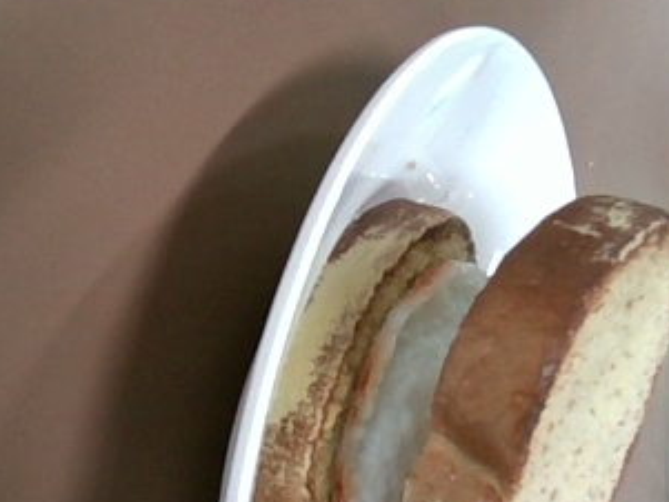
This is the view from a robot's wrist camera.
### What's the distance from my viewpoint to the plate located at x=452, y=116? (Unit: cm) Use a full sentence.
Measured from the camera, the plate located at x=452, y=116 is 21.7 centimetres away.

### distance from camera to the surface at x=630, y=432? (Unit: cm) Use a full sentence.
In camera coordinates, the surface at x=630, y=432 has a depth of 21.5 centimetres.

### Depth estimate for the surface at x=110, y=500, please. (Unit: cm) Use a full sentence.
Looking through the camera, the surface at x=110, y=500 is about 16.4 centimetres away.

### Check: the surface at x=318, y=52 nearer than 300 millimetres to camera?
Yes

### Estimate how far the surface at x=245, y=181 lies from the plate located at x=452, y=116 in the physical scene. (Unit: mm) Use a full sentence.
The plate located at x=452, y=116 and the surface at x=245, y=181 sit about 57 millimetres from each other.

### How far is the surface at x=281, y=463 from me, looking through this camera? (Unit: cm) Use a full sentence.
The surface at x=281, y=463 sits 17.2 centimetres from the camera.

